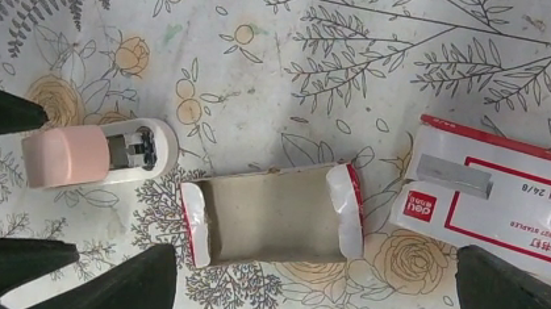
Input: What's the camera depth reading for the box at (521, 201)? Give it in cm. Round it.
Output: 17 cm.
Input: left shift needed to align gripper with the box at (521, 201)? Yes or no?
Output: No.
